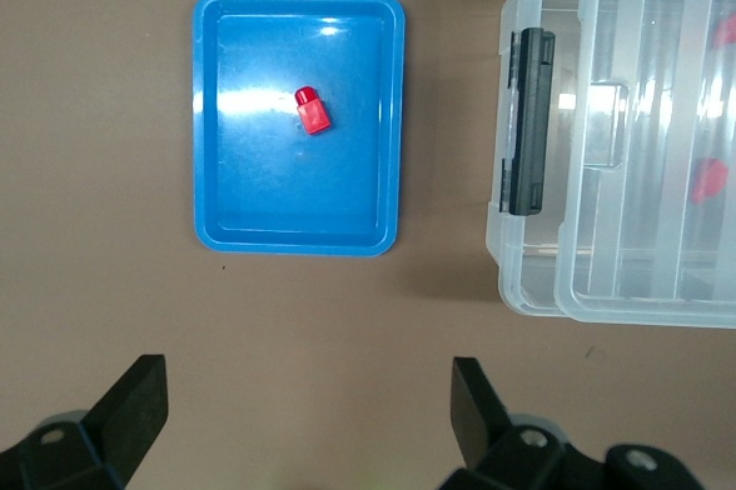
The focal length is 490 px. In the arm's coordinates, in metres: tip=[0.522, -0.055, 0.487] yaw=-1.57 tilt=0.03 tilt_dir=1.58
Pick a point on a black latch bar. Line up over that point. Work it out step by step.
Black latch bar: pixel (526, 123)
Spot straight below the gripper: (344, 216)
Error right in the picture ≈ 0.179 m
Error up in the picture ≈ 0.109 m
Picture right, in the arm's axes = (cos(yaw), sin(yaw)) = (cos(-1.57), sin(-1.57)) = (0.001, -1.000)
Picture up, in the arm's axes = (-sin(yaw), cos(yaw)) = (1.000, 0.001)
Move = error right * picture right + error up * picture up = 0.179 * (0.001, -1.000) + 0.109 * (1.000, 0.001) = (0.109, -0.179) m
New position = tip + move = (0.522, -0.055) + (0.109, -0.179) = (0.631, -0.234) m
Distance to move = sqrt(0.109^2 + (-0.179)^2) = 0.210 m
Lined up to begin with (within 0.02 m)? 0.210 >= 0.02, so no
